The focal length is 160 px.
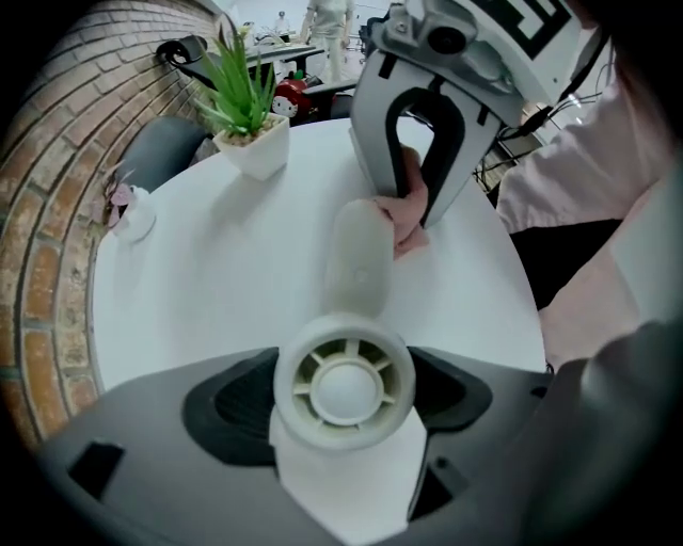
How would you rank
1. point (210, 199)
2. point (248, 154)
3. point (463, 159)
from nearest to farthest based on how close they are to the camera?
point (463, 159), point (248, 154), point (210, 199)

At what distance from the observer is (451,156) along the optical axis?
7.5 cm

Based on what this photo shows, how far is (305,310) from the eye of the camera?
0.359 feet

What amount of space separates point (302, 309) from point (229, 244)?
0.082 meters

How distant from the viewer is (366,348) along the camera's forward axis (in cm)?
8.2

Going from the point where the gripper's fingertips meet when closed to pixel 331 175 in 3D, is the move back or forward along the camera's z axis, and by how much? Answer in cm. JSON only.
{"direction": "forward", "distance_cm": 2.9}

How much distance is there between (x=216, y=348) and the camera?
97 mm

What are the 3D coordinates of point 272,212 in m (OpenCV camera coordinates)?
(-0.060, -0.050, 0.126)

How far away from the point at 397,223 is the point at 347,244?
34mm

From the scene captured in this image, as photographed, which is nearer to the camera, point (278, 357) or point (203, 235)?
point (278, 357)

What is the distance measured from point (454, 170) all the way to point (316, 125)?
0.577 feet

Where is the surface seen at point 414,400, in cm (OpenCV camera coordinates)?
(4.3, 7.8, 7.6)

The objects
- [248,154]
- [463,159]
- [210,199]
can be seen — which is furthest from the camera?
[210,199]

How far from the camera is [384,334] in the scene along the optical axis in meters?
0.079

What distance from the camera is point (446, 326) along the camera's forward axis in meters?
0.113

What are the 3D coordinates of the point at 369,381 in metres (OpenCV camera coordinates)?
(0.014, 0.059, 0.075)

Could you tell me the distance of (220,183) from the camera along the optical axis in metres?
0.131

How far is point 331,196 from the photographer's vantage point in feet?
0.436

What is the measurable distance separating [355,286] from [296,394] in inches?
2.77

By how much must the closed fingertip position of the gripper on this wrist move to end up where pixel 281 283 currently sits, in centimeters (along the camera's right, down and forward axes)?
(-5.3, -4.4, 0.3)

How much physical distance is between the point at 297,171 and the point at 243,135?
0.190 ft

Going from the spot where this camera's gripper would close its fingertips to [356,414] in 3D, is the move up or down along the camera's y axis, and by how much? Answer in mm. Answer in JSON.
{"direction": "down", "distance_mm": 25}

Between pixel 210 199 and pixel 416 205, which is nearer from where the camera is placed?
pixel 416 205

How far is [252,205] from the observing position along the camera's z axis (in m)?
0.127

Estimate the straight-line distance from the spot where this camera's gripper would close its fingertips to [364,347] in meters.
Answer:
0.031

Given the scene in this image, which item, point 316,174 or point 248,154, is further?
point 316,174

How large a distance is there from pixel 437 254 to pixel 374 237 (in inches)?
2.75
